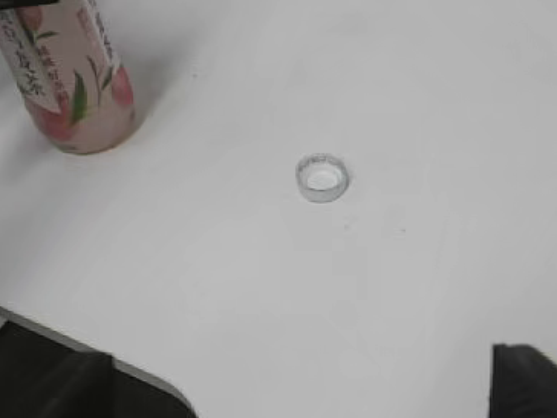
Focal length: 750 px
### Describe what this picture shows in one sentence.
A small clear ring-shaped object sits on a white tabletop, with a pink bottle decorated with fruit and leaves at the upper left and dark gripper parts at the edges.

### pointing at the bottle @ (49, 46): required horizontal and vertical move
Reply in plain English.
That's 12.7 cm to the left and 0.6 cm up.

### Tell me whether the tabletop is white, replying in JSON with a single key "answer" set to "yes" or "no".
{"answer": "yes"}

### What advance is still needed to bring the fingertips level with the bottle @ (49, 46)? Reply in plain English.
About 30.5 cm, forward only.

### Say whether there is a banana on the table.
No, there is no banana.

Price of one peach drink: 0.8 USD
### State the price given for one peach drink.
The price given for one peach drink is 0.8 USD.

